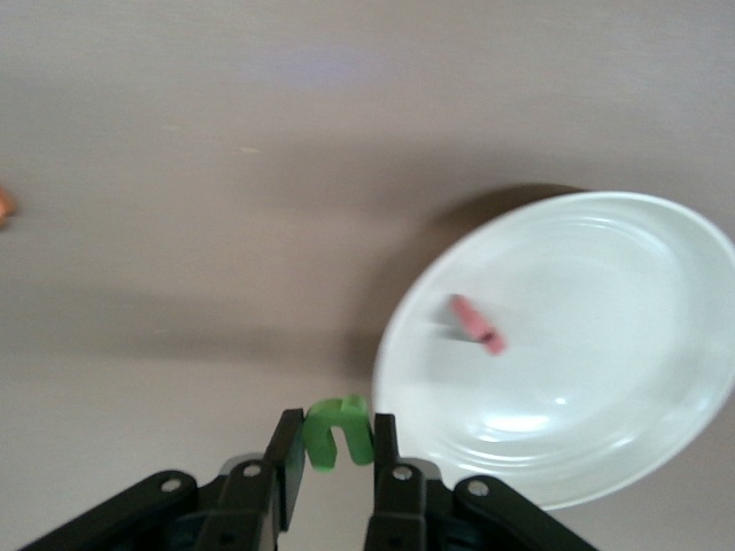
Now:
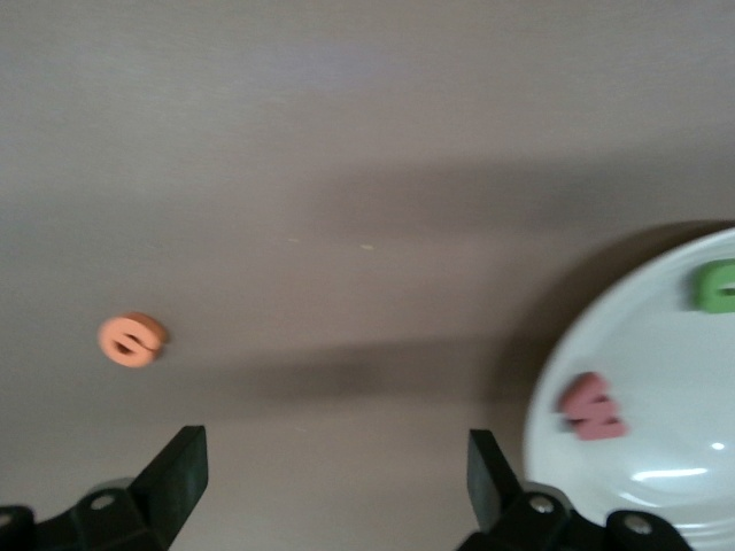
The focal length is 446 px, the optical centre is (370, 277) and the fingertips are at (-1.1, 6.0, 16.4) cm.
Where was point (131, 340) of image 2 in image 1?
out of view
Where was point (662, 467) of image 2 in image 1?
[511, 414]
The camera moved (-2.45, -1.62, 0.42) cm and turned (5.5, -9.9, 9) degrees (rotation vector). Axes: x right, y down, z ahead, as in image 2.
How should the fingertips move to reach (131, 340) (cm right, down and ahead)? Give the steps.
Same point in image 1: out of view, so can't triangulate
Depth ≈ 21.0 cm
Right of the camera ≈ -11.4 cm
Down from the camera ≈ 3.0 cm
Offset = (right, down, depth) − fingertips = (-11.4, 3.0, 21.0) − (-1.1, 6.0, 16.4) = (-10.3, -3.0, 4.6) cm
Between the fingers? no
